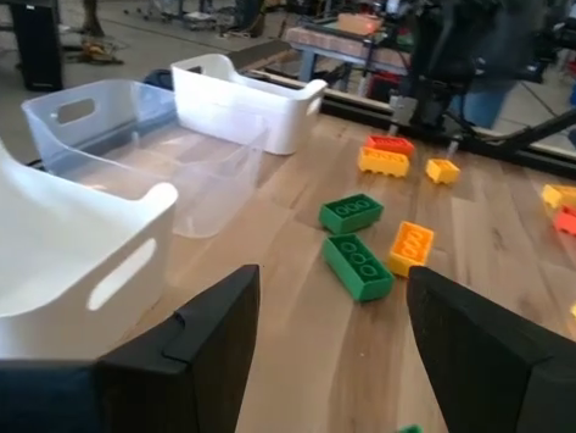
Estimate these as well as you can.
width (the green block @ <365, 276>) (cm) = 3.5
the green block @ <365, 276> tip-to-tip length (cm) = 7.0
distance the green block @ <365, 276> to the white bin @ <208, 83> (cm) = 34.2
